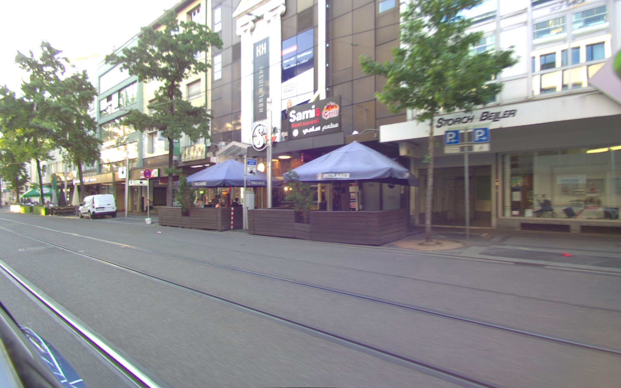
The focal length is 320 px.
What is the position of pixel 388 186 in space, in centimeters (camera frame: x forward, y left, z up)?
(1524, -393, 28)

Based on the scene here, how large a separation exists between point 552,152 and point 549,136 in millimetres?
2309

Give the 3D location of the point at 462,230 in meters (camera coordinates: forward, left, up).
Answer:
(12.69, -6.16, -1.42)

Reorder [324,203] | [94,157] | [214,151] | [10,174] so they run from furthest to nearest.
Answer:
[10,174], [94,157], [214,151], [324,203]

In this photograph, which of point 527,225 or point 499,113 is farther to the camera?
point 527,225

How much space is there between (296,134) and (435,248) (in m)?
8.30

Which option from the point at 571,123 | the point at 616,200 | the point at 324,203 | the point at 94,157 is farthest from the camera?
the point at 94,157

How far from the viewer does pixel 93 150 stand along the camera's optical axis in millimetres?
28693

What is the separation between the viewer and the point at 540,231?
11142 mm

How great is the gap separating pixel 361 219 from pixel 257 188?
10.2 metres

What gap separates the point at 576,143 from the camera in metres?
10.6

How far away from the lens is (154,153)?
99.9 feet

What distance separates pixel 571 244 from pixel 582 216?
313 cm

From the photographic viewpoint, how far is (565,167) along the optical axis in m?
11.4

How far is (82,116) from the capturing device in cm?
2797

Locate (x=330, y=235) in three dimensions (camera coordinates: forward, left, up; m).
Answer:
(10.31, -0.80, -1.32)

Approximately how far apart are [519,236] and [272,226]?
8452 mm

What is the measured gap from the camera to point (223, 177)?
14.7 meters

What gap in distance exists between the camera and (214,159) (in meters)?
19.6

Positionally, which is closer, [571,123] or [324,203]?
[571,123]

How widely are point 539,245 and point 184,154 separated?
19509 mm

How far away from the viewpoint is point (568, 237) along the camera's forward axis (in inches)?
398

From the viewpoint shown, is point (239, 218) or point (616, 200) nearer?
point (616, 200)
